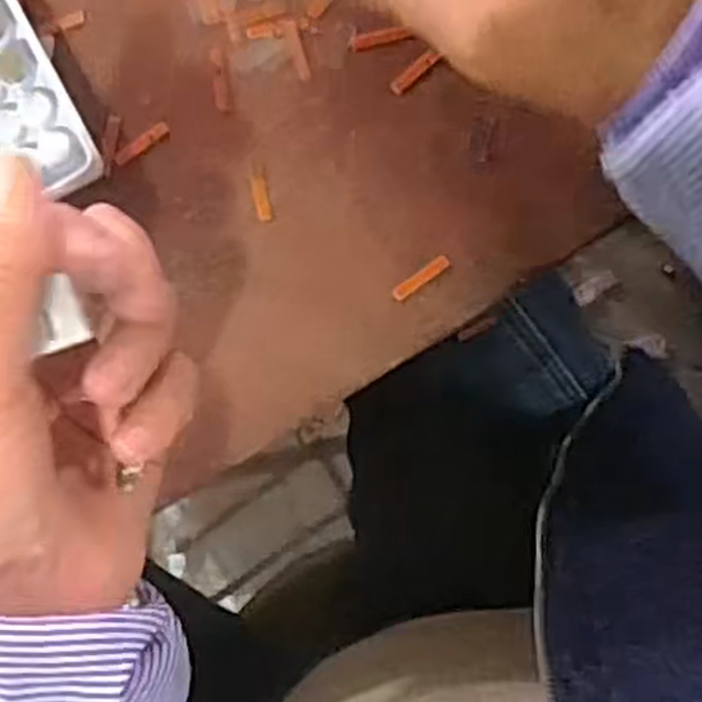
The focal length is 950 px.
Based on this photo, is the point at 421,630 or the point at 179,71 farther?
the point at 421,630

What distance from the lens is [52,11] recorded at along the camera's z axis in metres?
0.341

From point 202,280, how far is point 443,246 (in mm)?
87

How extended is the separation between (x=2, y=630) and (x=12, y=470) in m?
0.040

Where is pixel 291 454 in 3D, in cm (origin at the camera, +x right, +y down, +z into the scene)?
(-6.9, 11.6, 105.3)

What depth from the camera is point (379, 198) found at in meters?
0.341

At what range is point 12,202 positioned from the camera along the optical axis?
0.234 meters

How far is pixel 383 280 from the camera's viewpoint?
33.9 centimetres

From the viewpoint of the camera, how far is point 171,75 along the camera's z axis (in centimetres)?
34.1

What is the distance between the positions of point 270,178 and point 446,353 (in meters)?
0.198

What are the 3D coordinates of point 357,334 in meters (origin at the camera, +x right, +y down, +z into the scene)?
(0.001, -0.006, 0.340)

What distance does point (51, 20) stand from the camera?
13.42 inches

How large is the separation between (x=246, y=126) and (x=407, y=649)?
25.2 centimetres

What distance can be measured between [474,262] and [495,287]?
1.2 cm

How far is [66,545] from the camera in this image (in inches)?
9.89

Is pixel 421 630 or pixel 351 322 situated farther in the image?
pixel 421 630

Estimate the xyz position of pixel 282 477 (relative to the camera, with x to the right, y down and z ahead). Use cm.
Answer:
(-7.9, 14.1, 105.4)

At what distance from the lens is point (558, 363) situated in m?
0.514

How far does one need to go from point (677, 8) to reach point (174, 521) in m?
0.888

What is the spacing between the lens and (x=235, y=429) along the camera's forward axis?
336 millimetres
